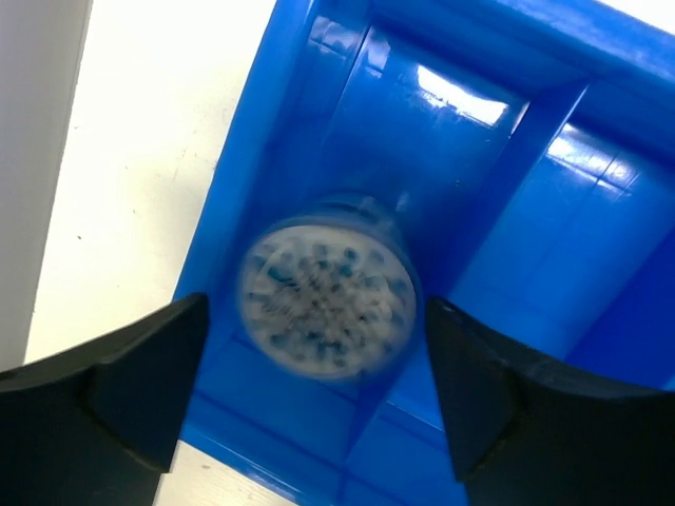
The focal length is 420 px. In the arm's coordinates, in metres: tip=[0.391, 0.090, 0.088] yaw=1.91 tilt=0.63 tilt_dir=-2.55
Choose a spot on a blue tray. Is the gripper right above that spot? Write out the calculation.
Blue tray: pixel (507, 123)
Where the gripper would land: (314, 303)
Error right in the picture ~ 0.074 m
Error up in the picture ~ 0.065 m
Picture right, in the arm's axes = (cos(yaw), sin(yaw)) = (cos(1.91), sin(1.91)) = (-0.333, 0.943)
Picture up, in the arm's axes = (-sin(yaw), cos(yaw)) = (-0.943, -0.333)
Move = error right * picture right + error up * picture up = 0.074 * (-0.333, 0.943) + 0.065 * (-0.943, -0.333) = (-0.086, 0.048) m
New position = tip + move = (0.391, 0.090) + (-0.086, 0.048) = (0.305, 0.138) m
Length of the move = sqrt((-0.086)**2 + 0.048**2) = 0.098 m
Lined up (within 0.02 m)? 0.098 >= 0.02, so no
